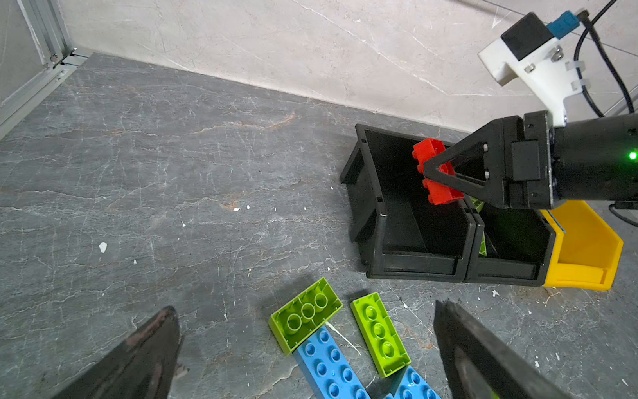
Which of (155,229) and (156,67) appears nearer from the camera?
(155,229)

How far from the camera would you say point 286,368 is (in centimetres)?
24.2

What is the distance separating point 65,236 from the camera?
24.7 cm

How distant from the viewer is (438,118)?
621 millimetres

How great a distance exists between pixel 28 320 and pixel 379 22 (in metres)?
0.567

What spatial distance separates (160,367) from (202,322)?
16.2 centimetres

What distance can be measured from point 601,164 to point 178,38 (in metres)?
0.566

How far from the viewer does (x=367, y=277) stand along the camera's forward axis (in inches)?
11.42

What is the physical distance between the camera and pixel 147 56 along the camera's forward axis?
17.91 inches

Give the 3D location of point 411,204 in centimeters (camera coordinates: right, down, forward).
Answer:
(13.8, 0.6, 39.9)

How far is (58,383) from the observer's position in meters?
0.195

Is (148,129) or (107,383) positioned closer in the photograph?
(107,383)

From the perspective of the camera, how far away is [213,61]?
471 mm

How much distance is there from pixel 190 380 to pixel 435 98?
0.618 metres

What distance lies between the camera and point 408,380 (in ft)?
0.816

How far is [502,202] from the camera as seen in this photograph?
0.701 feet

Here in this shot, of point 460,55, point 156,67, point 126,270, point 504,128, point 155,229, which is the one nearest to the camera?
point 504,128

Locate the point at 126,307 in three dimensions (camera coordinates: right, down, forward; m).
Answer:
(-0.166, 0.086, 0.231)

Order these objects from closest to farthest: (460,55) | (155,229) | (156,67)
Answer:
(155,229), (156,67), (460,55)

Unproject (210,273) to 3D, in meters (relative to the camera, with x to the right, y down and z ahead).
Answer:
(-0.109, 0.067, 0.267)

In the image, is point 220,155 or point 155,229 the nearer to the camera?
point 155,229

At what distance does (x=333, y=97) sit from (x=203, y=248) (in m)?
0.404

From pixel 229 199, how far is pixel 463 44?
51.4 cm
